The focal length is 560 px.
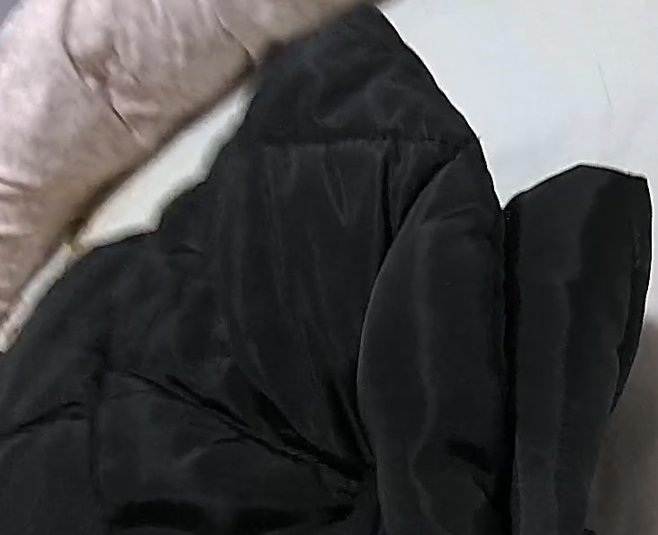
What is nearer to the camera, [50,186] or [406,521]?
[406,521]

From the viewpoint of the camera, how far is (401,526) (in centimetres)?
8.8

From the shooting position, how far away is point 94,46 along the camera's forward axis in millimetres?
539

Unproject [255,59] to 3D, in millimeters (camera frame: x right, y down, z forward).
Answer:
(-82, -211, 538)

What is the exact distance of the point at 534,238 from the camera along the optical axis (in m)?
0.12

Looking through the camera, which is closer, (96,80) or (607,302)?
(607,302)

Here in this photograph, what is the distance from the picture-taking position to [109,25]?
1.734 feet

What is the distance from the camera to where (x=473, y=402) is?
0.322ft

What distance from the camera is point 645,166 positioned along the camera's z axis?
0.20m

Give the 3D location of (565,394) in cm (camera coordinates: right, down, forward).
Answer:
(4.4, 2.3, 9.5)

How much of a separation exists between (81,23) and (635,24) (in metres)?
0.55

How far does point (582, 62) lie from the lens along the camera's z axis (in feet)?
0.87

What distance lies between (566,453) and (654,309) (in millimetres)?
110

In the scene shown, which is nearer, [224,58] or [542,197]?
[542,197]

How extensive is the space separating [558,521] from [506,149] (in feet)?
0.72

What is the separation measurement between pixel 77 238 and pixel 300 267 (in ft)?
2.02

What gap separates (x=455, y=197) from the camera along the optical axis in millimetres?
125

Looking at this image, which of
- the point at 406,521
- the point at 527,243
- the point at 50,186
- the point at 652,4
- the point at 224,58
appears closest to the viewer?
the point at 406,521

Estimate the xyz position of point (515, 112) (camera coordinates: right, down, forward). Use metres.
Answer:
(0.096, -0.085, 0.277)

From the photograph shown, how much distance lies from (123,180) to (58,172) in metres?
0.09

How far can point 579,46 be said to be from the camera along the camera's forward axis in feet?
0.90

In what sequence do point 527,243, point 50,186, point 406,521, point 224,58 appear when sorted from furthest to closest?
point 50,186 > point 224,58 > point 527,243 > point 406,521
